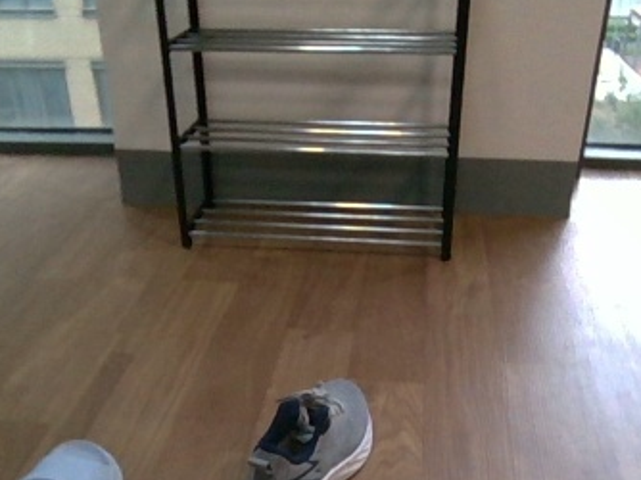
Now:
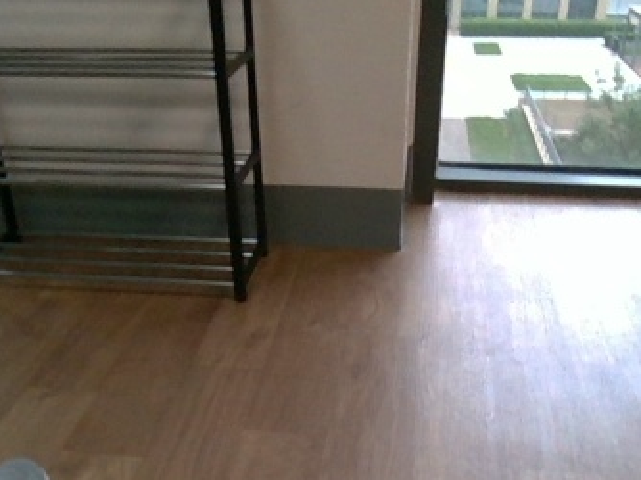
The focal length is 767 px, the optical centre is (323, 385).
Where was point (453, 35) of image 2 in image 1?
hidden
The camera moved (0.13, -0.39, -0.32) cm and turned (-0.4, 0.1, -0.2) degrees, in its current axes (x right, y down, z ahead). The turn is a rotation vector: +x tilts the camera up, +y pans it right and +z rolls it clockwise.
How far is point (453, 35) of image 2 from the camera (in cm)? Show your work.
In image 1: hidden, so can't triangulate
Depth ≈ 162.1 cm
